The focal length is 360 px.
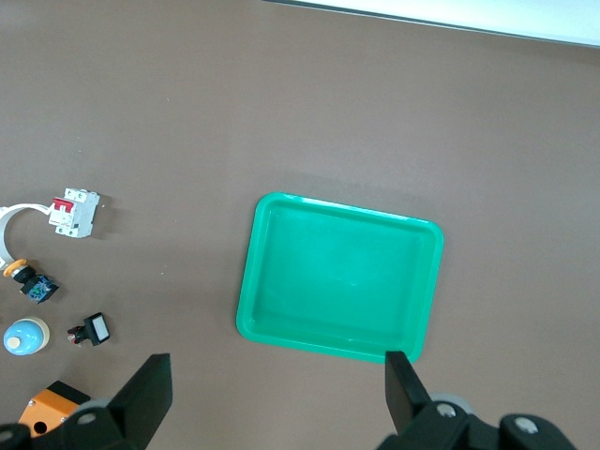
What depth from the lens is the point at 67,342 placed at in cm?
64.9

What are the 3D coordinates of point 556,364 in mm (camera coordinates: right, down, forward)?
(475, 258, 672)

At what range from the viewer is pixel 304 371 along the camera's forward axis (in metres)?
0.661

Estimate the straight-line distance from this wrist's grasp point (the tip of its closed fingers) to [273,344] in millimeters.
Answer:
491

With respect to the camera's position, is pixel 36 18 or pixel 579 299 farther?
pixel 579 299

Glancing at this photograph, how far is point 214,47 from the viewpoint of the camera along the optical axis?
2.075ft

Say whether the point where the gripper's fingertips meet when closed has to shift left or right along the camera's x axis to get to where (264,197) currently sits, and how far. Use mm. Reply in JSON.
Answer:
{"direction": "left", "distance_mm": 53}

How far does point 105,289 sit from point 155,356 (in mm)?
587

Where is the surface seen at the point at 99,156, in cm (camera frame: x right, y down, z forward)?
(-35.8, -12.4, 63.7)

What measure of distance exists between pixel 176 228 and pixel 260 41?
1.183ft

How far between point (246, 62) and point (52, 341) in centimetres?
61.0

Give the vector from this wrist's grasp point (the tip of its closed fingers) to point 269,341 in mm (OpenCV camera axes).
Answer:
(-46, 141, 467)

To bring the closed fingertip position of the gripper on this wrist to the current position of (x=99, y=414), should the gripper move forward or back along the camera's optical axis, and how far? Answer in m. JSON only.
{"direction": "back", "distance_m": 0.058}

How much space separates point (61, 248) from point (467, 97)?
2.544 ft

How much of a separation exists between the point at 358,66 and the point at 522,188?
371mm

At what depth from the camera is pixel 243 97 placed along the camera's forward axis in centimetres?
63.8

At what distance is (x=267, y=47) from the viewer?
634 millimetres

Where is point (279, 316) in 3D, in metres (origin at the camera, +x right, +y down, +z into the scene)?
(-0.041, 0.163, 0.657)

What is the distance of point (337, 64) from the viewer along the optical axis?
2.095ft

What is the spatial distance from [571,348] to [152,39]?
0.946 m

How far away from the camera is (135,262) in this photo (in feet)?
2.121

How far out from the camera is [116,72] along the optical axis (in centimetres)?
63.1

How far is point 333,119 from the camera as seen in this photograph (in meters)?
0.643
